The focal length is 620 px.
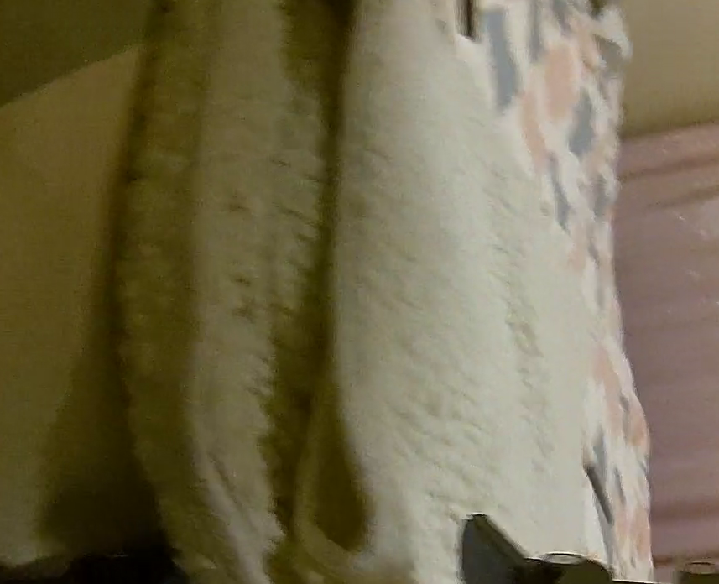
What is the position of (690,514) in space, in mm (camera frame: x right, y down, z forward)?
(977, 618, 1564)

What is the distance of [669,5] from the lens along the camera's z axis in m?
1.640

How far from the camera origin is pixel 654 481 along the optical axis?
1.663 m

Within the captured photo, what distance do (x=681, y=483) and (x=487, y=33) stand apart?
1530 mm

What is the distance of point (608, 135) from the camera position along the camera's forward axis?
1.317 meters

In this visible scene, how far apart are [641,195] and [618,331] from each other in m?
1.069

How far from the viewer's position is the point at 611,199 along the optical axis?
139.0cm

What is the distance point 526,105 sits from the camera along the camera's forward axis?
29.91 inches

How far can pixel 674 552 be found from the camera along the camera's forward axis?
1.537 m

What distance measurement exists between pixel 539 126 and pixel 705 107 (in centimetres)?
163.5

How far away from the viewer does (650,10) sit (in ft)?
5.481

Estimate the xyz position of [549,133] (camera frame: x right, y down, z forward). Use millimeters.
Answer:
(285, -245, 900)

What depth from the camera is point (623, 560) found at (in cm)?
73.6

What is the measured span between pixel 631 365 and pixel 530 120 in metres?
1.340

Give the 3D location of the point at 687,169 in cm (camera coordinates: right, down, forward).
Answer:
(117.2, -47.6, 201.5)

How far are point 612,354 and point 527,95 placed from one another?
523mm

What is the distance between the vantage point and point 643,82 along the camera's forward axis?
1.955 metres
